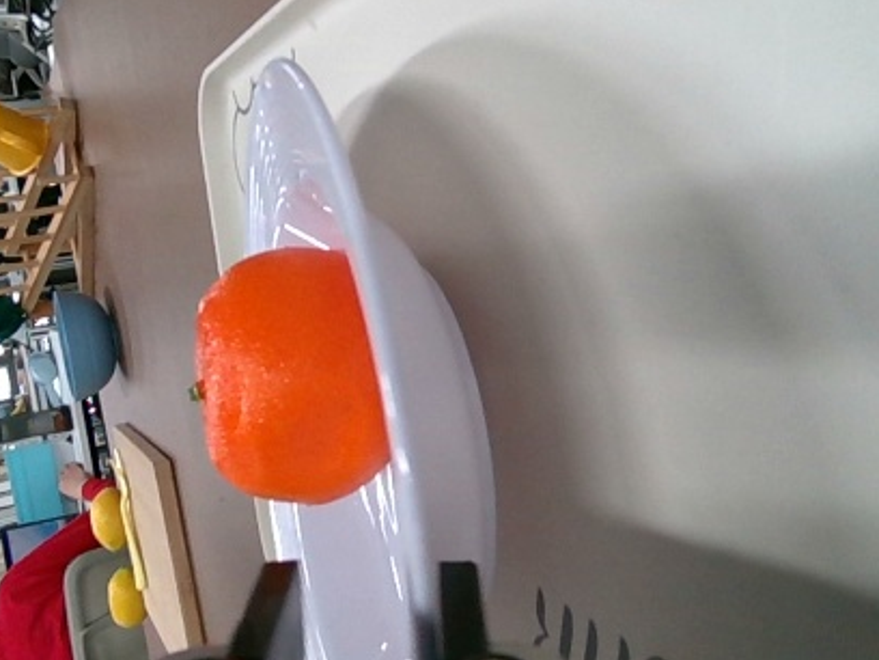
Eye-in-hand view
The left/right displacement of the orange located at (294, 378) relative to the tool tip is 0.8 inches to the left.
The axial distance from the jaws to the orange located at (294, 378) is 1.6 inches.
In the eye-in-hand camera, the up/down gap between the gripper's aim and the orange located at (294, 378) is 1.4 inches up.
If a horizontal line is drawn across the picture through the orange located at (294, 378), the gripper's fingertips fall below it.
